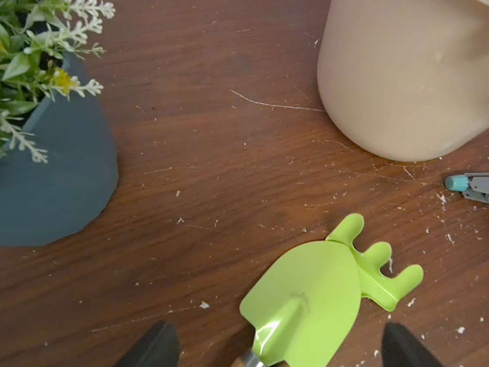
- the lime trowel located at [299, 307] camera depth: 216 mm.
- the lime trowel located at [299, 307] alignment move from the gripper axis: 18 mm to the right, then 100 mm down.
